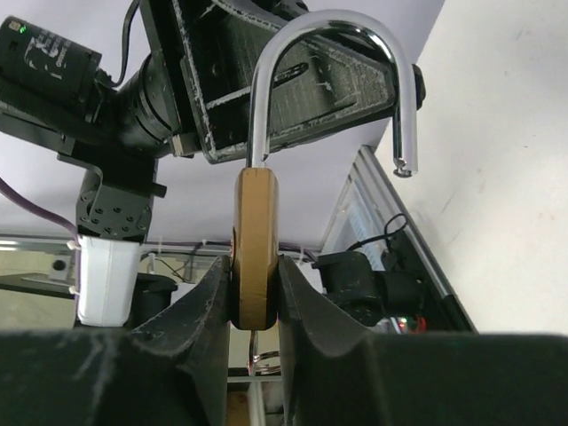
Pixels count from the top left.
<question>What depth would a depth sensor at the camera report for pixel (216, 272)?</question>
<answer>Measured from the camera, pixel (216, 272) is 120 millimeters away.</answer>
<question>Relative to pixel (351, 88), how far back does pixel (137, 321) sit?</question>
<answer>Pixel (137, 321) is farther from the camera than pixel (351, 88) by 333 millimeters.</answer>
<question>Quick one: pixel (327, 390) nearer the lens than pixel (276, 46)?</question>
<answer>Yes.</answer>
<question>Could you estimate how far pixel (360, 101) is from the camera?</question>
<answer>The estimated depth of pixel (360, 101) from the camera is 140 millimeters.</answer>
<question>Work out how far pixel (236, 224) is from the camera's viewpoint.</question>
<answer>From the look of it, pixel (236, 224) is 126 millimeters from the camera.</answer>
